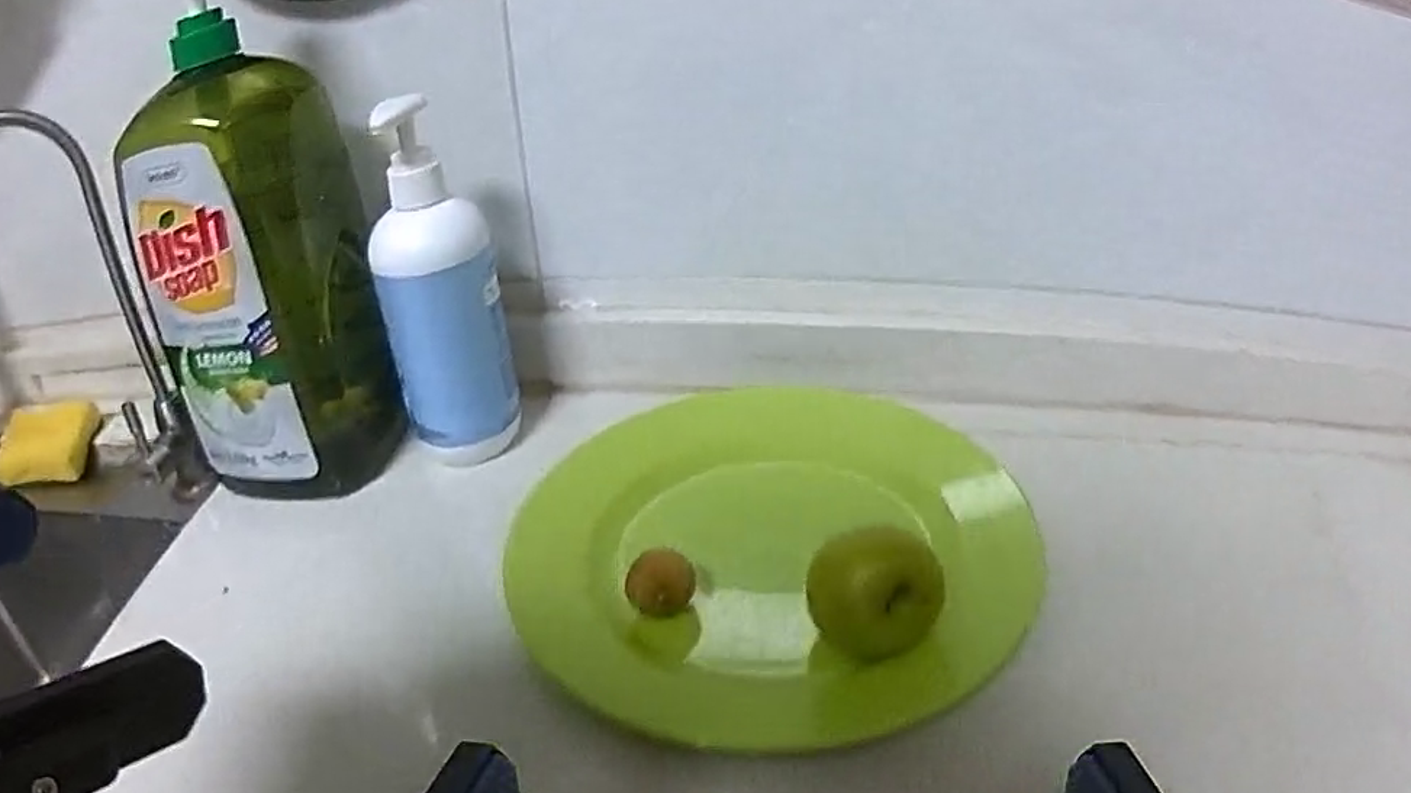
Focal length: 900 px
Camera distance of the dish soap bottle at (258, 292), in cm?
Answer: 34.7 cm.
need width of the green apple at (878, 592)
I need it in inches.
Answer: 2.0 in.
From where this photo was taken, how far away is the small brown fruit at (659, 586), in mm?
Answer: 340 mm.
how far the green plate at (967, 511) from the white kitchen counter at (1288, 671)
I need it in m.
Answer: 0.157 m.
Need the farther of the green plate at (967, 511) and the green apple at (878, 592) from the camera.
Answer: The green plate.
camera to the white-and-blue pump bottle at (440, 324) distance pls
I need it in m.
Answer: 0.390 m.
